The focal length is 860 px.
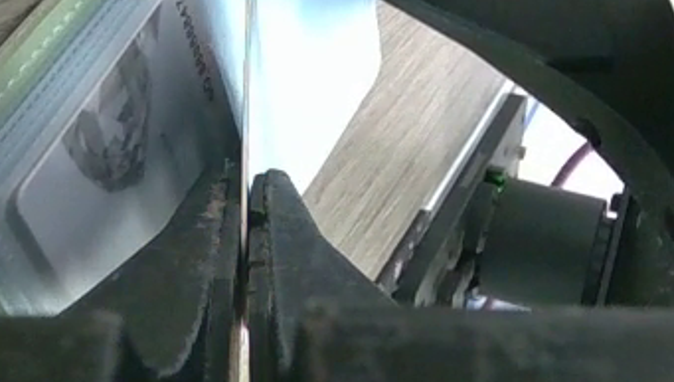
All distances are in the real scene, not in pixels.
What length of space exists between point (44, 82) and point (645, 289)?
323 millimetres

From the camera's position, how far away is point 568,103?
20.8 cm

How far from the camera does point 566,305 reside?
0.415 m

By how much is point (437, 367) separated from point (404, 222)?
326 mm

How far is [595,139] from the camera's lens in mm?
204

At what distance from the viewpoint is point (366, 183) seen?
0.299m

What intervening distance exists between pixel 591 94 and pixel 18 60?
130 mm

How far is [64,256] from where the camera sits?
0.133 meters

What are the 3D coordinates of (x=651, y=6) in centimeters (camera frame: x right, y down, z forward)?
(7.9, -4.7, 21.9)

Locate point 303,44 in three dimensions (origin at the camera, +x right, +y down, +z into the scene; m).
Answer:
(-0.008, -0.034, 0.199)

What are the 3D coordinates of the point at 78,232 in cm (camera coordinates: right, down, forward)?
(-4.1, 0.7, 13.4)

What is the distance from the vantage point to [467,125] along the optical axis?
1.414ft

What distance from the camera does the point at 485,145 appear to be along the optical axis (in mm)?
456

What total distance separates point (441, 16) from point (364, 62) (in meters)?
0.027

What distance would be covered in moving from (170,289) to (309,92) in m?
0.126

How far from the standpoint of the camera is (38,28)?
0.124 m

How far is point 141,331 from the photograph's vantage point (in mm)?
78

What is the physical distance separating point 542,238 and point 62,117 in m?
0.325
